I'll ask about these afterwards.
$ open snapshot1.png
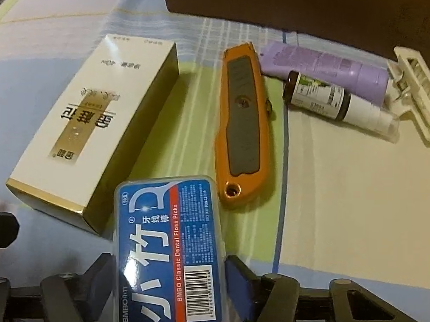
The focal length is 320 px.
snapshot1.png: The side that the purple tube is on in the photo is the right.
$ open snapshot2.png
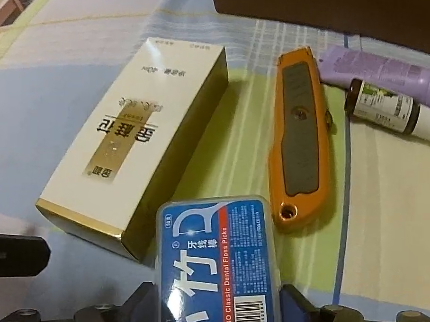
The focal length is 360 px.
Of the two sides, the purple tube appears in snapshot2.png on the right.
